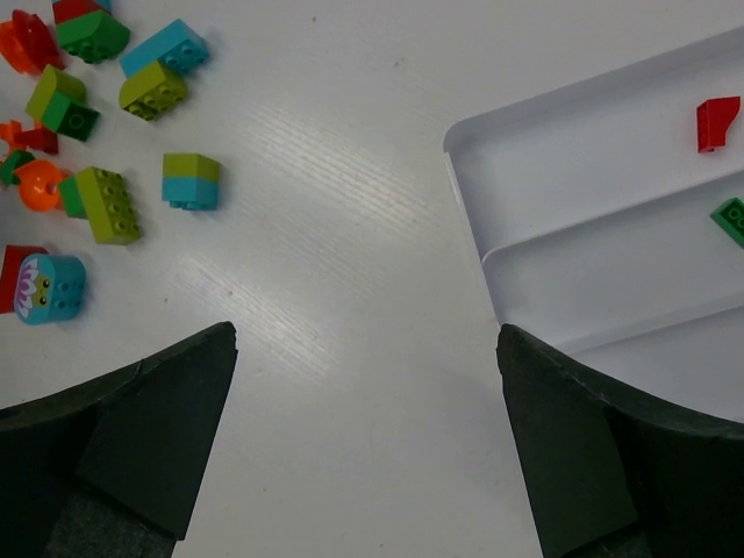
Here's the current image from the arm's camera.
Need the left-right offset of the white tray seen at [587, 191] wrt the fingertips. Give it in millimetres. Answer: right 152
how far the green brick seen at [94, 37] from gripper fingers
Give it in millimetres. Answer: 400
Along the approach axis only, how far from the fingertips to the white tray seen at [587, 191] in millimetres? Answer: 175
